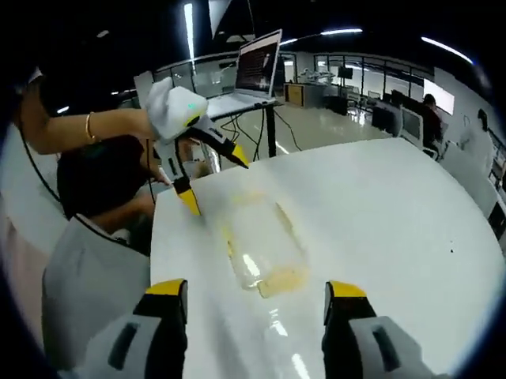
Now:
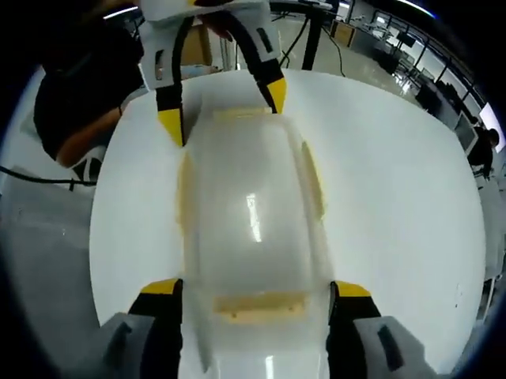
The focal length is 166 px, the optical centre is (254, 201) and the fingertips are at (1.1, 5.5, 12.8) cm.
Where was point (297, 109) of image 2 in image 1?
[269, 187]
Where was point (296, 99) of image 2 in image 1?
[268, 181]
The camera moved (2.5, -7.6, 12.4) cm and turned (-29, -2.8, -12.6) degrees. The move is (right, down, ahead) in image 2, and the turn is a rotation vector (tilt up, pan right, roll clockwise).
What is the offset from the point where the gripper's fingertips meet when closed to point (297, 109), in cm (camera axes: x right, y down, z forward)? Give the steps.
Match in image 1: (269, 187)
Lens distortion: too large to triangulate
Estimated depth ≈ 17.7 cm
Right of the camera ≈ 5.3 cm
Down from the camera ≈ -11.3 cm
Offset = (right, down, depth) − fingertips = (5.3, -11.3, 17.7) − (1.1, 5.5, 12.8) = (4.2, -16.8, 4.9) cm
Between the fingers? no
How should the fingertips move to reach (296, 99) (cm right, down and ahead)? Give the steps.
Match in image 1: (268, 181)
Lens distortion: too large to triangulate
Estimated depth ≈ 18.5 cm
Right of the camera ≈ 5.6 cm
Down from the camera ≈ -13.6 cm
Offset = (right, down, depth) − fingertips = (5.6, -13.6, 18.5) − (1.1, 5.5, 12.8) = (4.5, -19.1, 5.7) cm
Between the fingers? no
